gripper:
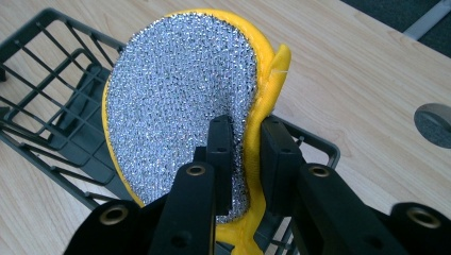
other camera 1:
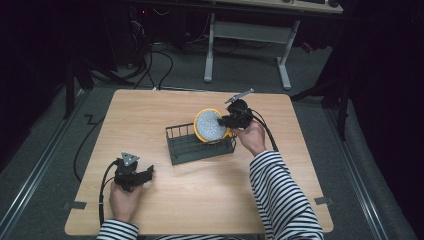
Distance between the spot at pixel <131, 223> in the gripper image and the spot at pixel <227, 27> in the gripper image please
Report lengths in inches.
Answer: 3.2 in.
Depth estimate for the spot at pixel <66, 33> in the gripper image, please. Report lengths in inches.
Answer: 11.9 in.
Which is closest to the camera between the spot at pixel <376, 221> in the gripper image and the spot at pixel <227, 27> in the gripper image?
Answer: The spot at pixel <376, 221> in the gripper image.
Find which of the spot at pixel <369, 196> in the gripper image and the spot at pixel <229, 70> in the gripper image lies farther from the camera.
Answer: The spot at pixel <369, 196> in the gripper image.
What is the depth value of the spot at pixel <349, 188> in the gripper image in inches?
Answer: 2.5 in.
